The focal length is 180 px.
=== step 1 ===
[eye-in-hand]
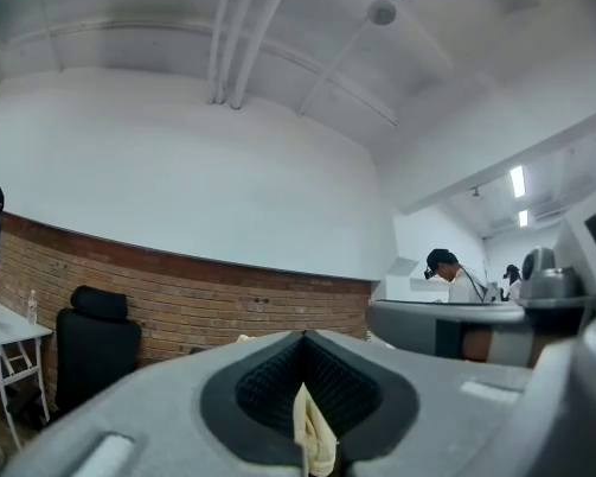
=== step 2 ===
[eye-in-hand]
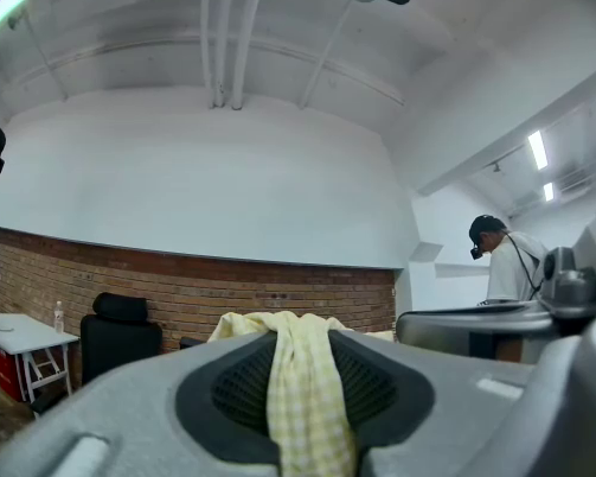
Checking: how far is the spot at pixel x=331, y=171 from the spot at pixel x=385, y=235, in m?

0.75 m

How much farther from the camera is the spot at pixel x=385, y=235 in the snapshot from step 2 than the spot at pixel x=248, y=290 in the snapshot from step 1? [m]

0.30 m

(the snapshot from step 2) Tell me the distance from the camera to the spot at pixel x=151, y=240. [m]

0.96 m

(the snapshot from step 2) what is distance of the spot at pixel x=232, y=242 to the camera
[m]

1.12 m

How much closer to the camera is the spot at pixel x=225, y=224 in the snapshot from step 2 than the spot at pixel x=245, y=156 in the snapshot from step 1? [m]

0.20 m

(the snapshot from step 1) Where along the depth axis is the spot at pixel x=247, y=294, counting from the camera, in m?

1.20 m

